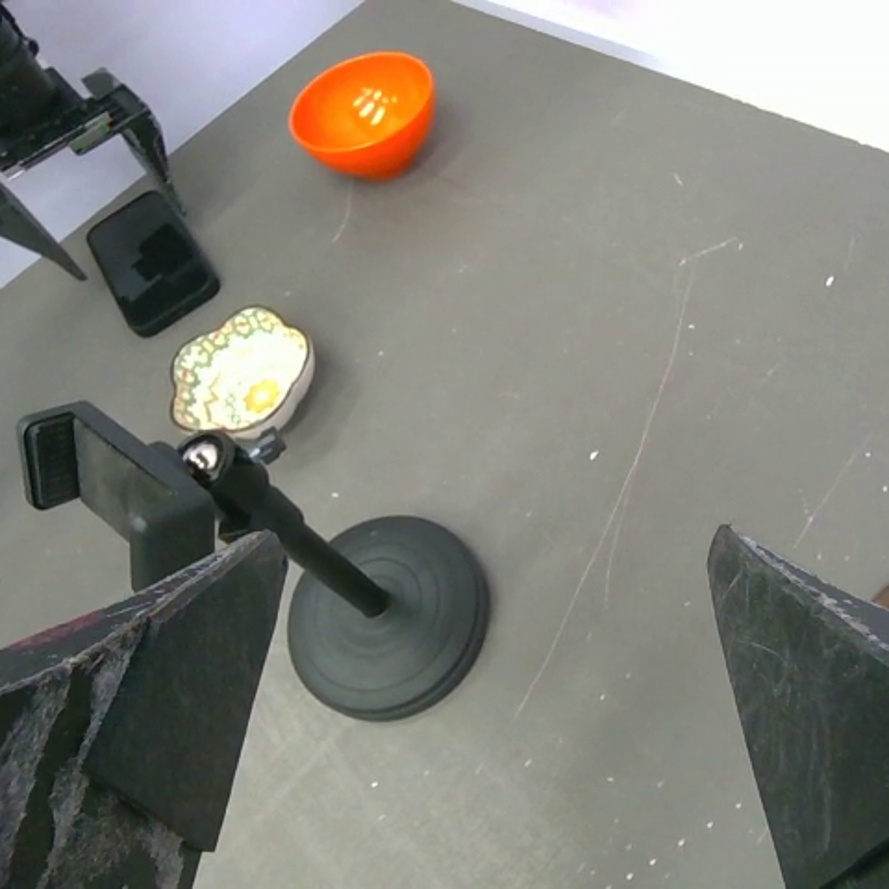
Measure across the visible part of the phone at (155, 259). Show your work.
Real size ≈ 7.7 cm
Opposite edges: (109, 289), (192, 236)
Size in the image = √((192 − 109)² + (289 − 236)²) = 98 px
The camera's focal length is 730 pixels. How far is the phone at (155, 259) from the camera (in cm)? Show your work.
Distance = focal length × real size / size in the image = 730 × 7.7 / 98 = 57.4 cm
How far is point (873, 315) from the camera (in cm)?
43.1
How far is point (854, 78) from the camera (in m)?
0.509
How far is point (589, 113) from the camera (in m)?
0.572
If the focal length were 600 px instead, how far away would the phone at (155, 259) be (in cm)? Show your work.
Distance = focal length × real size / size in the image = 600 × 7.7 / 98 = 47.1 cm
